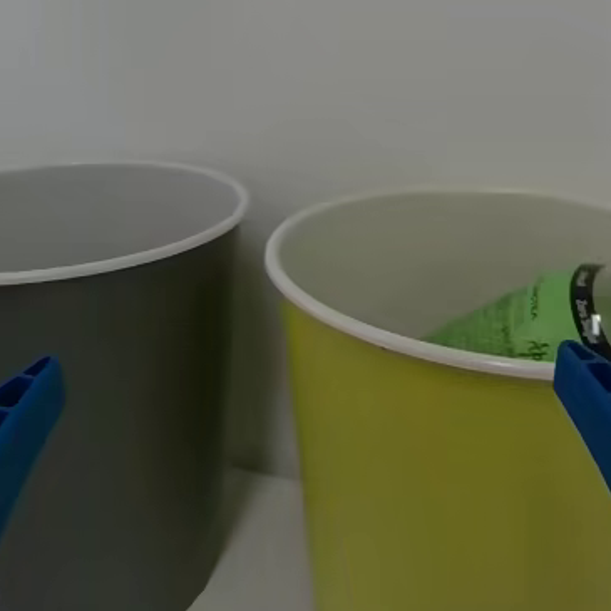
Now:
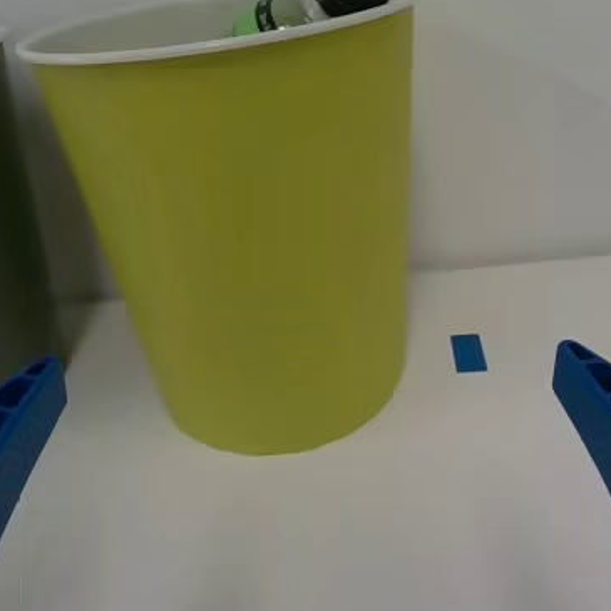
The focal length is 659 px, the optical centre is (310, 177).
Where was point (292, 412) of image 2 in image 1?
out of view
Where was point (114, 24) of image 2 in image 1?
[365, 207]
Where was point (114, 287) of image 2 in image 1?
[285, 461]
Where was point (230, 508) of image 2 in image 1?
out of view
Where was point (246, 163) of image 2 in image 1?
[535, 505]
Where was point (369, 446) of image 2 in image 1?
out of view
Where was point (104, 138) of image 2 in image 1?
[358, 413]
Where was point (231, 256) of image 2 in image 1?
[477, 599]
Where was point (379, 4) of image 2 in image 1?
out of view
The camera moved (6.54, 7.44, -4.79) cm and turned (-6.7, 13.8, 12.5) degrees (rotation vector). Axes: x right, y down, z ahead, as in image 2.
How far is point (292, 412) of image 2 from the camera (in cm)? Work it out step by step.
Same point in image 1: out of view, so can't triangulate
Estimated depth ≈ 34.9 cm
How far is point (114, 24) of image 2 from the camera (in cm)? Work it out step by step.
Same point in image 1: (365, 207)
Lens distortion: small
With the camera's turn undone = (365, 207) rotated by (6.7, -13.8, -12.5) degrees = (203, 135)
Shift in y = 135 - 24 = 111 px
Pixels from centre = 135 - 177 = -42 px
Depth = (focal length × move down - pixels from centre × move ahead) / shift = (659 × 7.44 - (-42) × (-4.79)) / 111 = (4902.96 - 201.18) / 111 = 4701.78 / 111 = 42.4 cm
